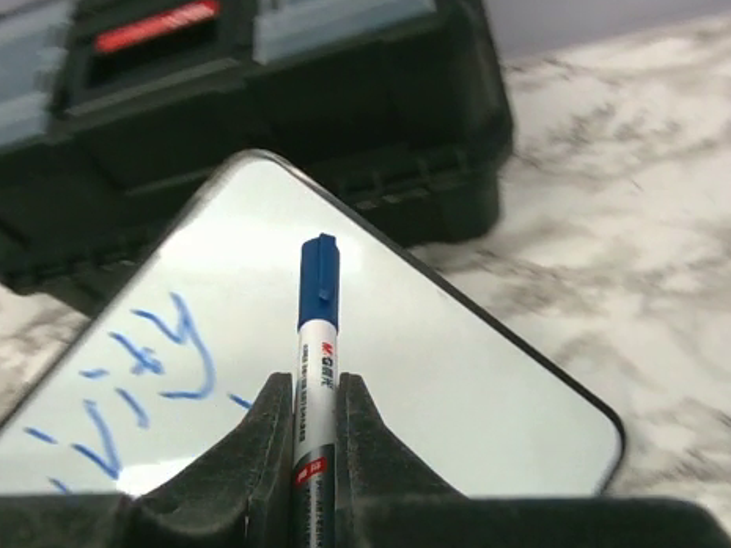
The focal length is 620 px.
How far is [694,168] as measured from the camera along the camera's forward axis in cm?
48.0

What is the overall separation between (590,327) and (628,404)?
60 mm

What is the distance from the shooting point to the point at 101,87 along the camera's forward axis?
15.64 inches

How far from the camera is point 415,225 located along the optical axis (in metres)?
0.460

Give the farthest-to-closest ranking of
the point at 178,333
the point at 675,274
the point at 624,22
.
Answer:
the point at 624,22 → the point at 675,274 → the point at 178,333

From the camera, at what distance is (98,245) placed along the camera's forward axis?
451 mm

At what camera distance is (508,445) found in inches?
14.16

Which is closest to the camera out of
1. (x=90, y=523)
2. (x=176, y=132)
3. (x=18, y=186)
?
(x=90, y=523)

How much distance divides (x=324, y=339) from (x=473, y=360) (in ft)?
0.743

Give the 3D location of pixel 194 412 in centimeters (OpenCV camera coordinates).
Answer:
(-9.6, 7.7, 33.8)

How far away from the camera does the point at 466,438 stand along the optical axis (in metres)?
0.357

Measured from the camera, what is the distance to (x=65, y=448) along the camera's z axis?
0.323m

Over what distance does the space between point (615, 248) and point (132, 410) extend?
35.4 centimetres

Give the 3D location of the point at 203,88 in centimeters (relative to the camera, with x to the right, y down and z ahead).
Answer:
(-9.5, -10.8, 36.4)

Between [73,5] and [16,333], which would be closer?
[73,5]

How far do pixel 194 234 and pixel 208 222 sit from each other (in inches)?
0.44

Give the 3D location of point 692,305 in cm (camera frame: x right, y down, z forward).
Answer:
(22.5, 2.2, 42.8)

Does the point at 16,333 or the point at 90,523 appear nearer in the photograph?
the point at 90,523

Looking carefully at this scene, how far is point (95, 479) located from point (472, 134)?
299mm

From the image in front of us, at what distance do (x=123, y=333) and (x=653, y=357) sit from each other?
340 mm

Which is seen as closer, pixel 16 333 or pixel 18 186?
pixel 18 186

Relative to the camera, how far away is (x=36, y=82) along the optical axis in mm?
421

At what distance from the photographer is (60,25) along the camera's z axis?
0.449m
